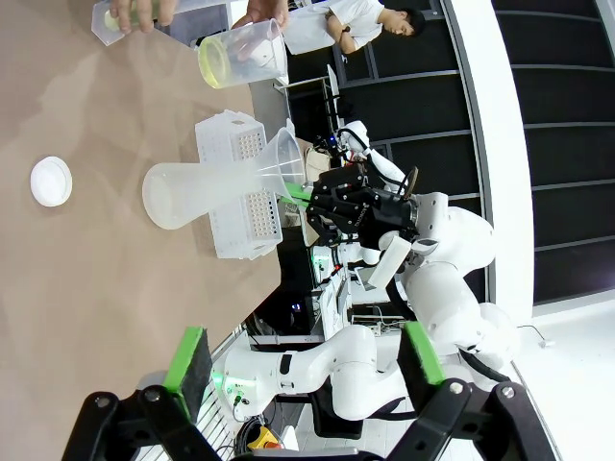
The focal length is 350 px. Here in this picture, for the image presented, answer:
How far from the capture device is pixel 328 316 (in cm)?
199.5

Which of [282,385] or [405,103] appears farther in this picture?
[405,103]

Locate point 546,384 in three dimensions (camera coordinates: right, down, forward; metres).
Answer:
(2.572, 1.581, 2.854)

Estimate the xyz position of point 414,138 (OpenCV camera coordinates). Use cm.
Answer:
(143.2, -129.8, 432.0)

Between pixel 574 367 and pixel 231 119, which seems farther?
pixel 574 367

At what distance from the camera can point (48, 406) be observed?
0.829 ft

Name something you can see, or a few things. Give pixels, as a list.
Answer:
- clear beaker [245, 52]
- solutions [213, 64]

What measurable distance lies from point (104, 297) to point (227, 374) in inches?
21.47

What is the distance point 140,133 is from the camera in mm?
468

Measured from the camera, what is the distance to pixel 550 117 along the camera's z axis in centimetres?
358.3

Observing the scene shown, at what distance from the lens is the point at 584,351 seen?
3.090 meters

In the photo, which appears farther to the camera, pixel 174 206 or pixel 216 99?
pixel 216 99

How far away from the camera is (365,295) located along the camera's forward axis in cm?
297.5

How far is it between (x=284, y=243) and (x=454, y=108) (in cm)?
339.3

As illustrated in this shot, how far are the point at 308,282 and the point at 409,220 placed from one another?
1497mm

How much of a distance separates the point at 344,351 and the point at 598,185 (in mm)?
4955

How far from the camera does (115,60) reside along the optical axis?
0.406 m

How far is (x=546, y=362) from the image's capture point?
10.530 feet
